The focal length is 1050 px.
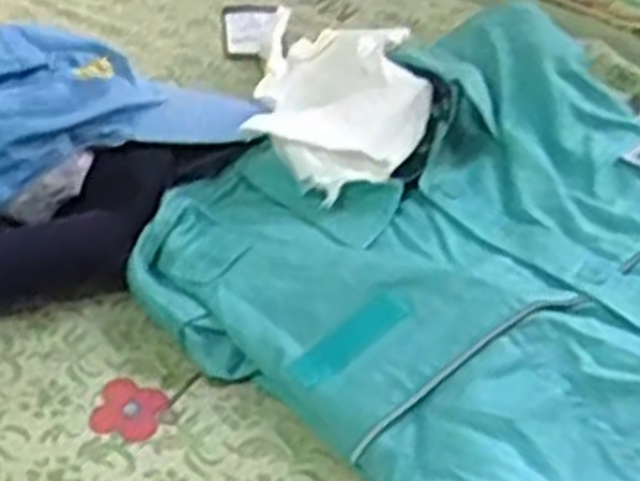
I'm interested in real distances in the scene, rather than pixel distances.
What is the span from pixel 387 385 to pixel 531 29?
0.336 meters

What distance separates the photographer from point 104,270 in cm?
58.9

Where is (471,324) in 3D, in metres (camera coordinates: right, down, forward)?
(0.077, 0.043, 0.534)

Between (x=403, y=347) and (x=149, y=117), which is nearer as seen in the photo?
(x=403, y=347)

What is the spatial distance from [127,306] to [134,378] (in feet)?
0.180

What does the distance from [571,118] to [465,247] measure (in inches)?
5.59

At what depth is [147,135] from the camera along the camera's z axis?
0.648 metres

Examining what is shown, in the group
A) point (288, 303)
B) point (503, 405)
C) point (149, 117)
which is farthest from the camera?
point (149, 117)

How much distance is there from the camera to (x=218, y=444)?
1.725 feet

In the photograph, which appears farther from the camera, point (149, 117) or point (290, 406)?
point (149, 117)

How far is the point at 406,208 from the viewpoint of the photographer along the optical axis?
64.3 cm

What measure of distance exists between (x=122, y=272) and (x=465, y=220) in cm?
20.6

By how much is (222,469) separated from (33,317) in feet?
0.498

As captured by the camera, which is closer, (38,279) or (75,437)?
(75,437)

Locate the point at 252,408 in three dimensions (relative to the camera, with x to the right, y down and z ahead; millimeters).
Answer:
(-34, 87, 546)

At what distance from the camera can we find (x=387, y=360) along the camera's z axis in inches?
20.81

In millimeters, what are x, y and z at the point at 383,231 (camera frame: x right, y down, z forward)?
(38, -5, 624)

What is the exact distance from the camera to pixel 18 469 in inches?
19.91

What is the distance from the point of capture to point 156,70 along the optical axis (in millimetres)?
846

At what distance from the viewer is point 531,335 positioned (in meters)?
0.532

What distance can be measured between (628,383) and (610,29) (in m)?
0.479

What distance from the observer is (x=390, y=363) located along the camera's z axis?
0.526 meters

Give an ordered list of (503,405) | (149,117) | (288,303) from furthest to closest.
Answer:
(149,117)
(288,303)
(503,405)
